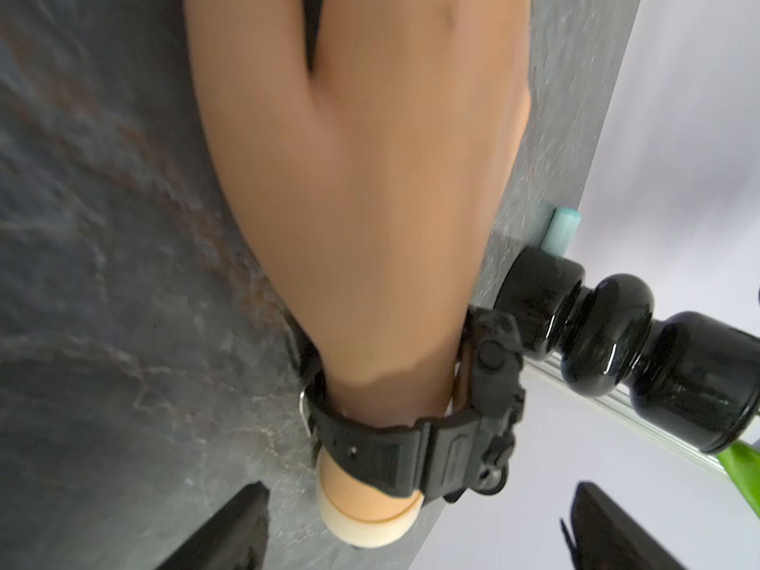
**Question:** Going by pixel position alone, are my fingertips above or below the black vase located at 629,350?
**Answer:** The fingertips appear below the black vase located at 629,350 in the 2D image.

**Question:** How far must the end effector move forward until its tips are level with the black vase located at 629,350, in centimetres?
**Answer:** Something like 16.6 centimetres.

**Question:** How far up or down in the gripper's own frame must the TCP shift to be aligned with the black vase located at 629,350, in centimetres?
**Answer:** Move the gripper 6.9 centimetres down.

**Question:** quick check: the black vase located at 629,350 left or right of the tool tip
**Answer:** It's right for the black vase located at 629,350.

